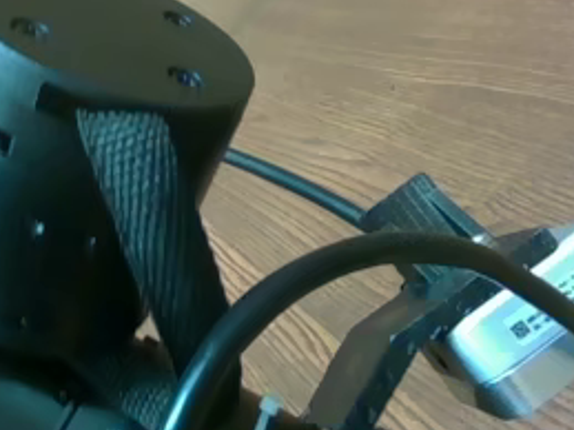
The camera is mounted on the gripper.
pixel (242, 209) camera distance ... 26 inches
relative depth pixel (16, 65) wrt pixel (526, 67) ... -17 inches
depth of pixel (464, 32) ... 24 inches
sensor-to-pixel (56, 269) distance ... 5 inches
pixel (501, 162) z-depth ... 20 inches
